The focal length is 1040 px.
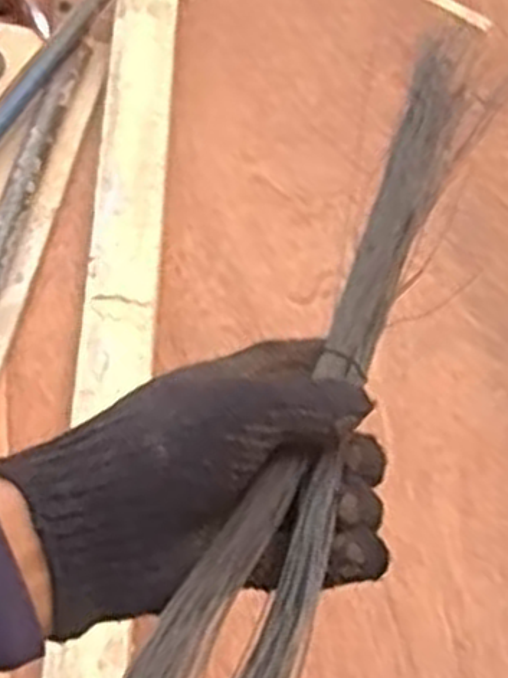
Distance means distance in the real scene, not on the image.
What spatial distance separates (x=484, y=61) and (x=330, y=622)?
0.674 meters

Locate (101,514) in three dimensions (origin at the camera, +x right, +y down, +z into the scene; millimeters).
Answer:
(-50, 57, 334)

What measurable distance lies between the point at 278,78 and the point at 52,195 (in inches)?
11.90

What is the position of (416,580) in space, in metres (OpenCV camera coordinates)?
(0.129, 0.193, 0.835)

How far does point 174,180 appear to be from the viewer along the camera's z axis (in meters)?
1.053

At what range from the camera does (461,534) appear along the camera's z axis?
2.887 feet

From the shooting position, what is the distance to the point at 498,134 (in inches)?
43.40

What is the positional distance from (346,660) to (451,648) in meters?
0.085

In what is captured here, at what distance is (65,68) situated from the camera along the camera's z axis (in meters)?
1.076

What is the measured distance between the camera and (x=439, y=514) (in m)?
0.879

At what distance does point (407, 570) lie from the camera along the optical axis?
2.733 feet

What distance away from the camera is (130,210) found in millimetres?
973

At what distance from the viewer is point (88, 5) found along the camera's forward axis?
1.123 meters

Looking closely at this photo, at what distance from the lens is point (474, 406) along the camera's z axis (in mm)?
946

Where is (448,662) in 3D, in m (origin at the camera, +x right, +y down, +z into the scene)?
(0.152, 0.255, 0.819)

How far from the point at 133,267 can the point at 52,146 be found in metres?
0.176
